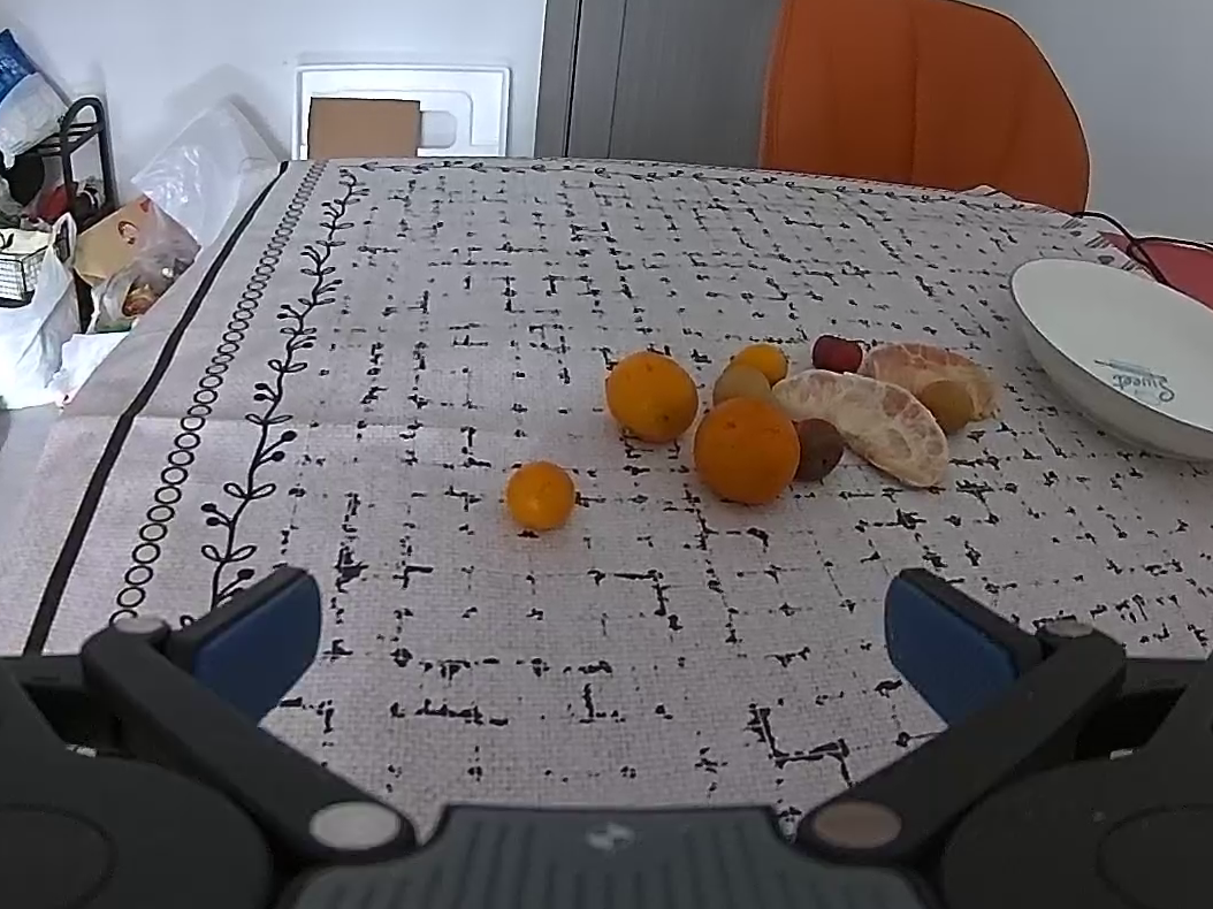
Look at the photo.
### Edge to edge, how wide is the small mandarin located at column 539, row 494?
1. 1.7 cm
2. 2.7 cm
2. 2.7 cm

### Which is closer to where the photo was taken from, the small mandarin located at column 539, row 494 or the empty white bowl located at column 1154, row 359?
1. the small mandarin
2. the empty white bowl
1. the small mandarin

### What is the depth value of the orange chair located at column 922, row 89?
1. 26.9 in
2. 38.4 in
2. 38.4 in

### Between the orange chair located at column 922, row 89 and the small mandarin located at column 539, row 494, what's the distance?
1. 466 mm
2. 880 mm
2. 880 mm

